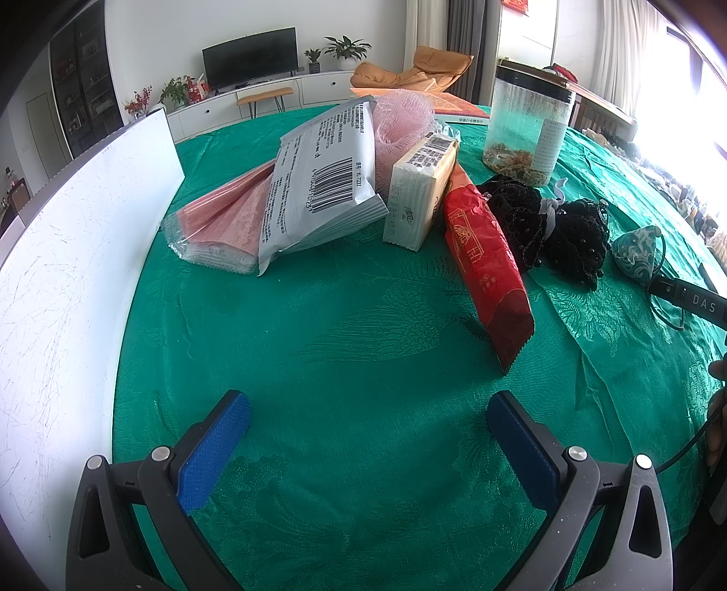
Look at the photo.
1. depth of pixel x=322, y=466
3.7 inches
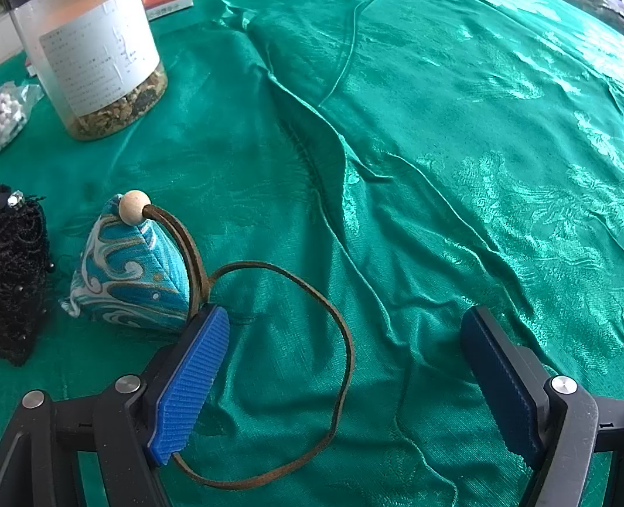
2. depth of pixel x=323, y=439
3.8 inches
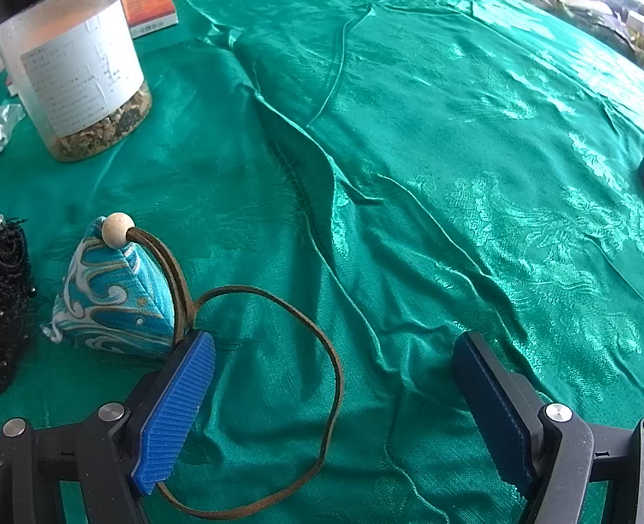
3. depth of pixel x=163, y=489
3.5 inches
